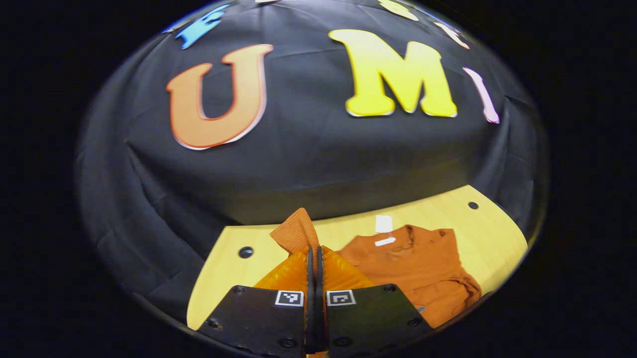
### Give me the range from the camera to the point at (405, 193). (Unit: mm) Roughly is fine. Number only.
465

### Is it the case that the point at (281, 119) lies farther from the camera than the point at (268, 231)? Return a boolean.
false

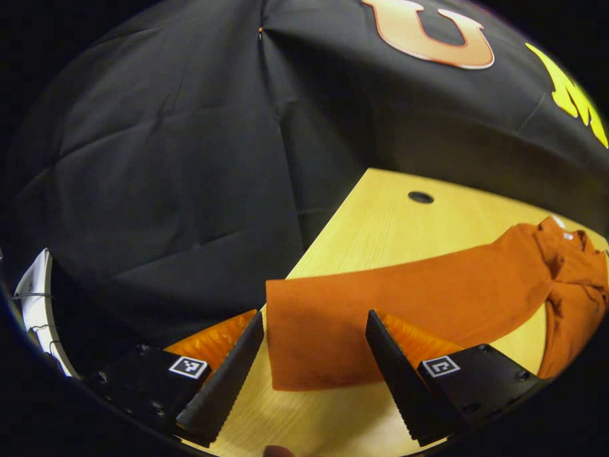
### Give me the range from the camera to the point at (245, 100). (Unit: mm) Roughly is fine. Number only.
384

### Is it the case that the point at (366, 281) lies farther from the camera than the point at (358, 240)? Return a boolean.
false

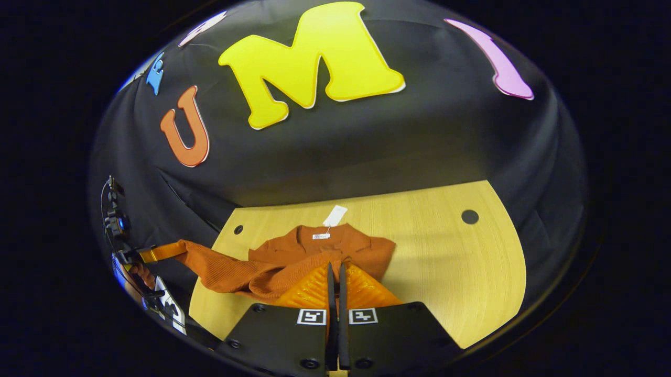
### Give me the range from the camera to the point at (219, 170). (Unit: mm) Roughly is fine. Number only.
477

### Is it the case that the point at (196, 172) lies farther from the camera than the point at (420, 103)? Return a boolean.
true

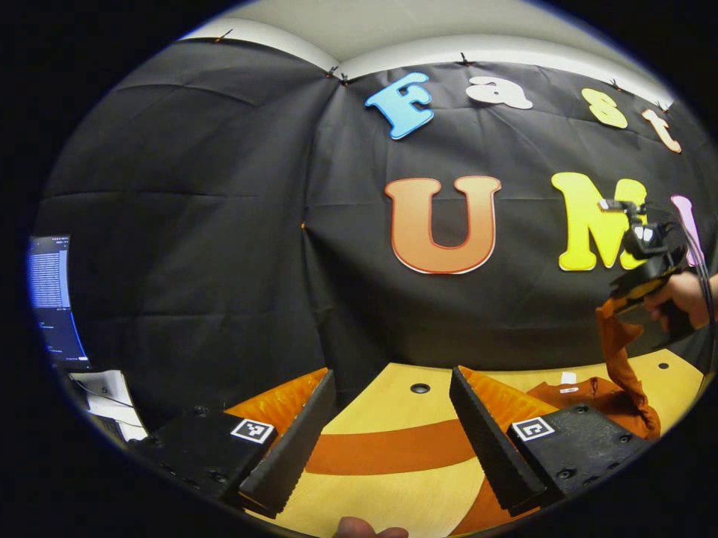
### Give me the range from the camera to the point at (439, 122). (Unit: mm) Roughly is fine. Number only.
585

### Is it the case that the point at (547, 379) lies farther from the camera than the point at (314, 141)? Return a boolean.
false

